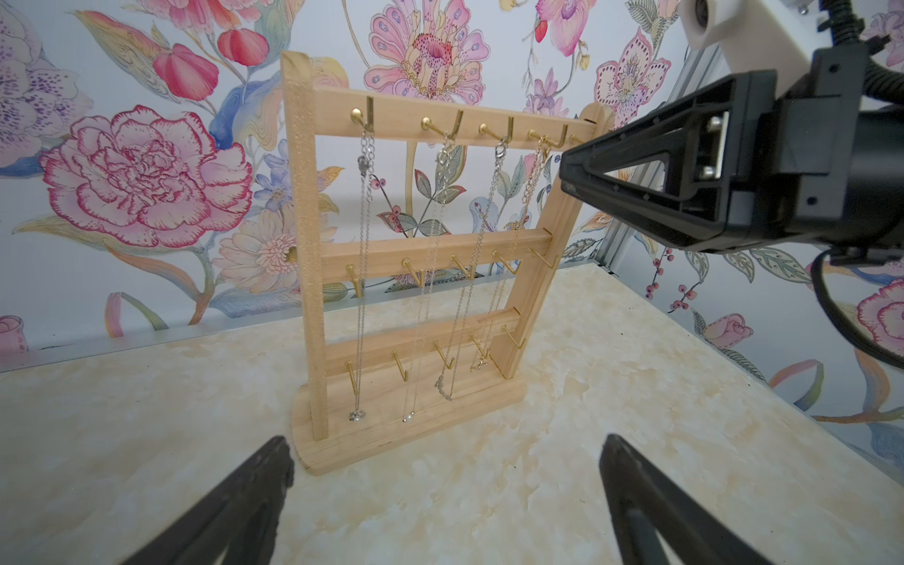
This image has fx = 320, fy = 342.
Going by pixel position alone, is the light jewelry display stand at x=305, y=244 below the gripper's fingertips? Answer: no
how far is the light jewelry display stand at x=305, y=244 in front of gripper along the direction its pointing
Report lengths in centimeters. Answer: around 11.0 cm
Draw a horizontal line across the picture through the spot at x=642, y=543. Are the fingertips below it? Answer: no
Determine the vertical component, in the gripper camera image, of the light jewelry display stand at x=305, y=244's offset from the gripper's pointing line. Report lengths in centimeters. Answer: 2.0 cm up
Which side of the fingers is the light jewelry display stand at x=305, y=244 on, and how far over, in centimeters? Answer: 8.3 cm left
